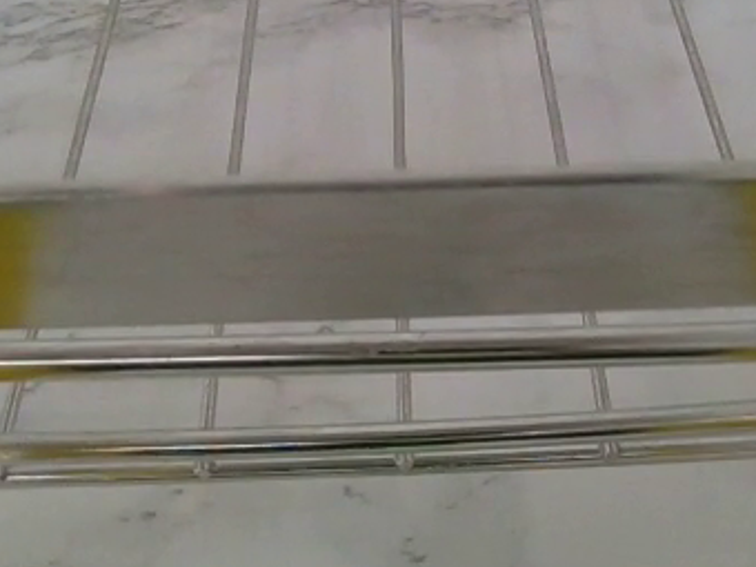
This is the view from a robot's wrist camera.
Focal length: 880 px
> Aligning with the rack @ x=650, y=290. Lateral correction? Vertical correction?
2.1 centimeters to the right, 3.2 centimeters up
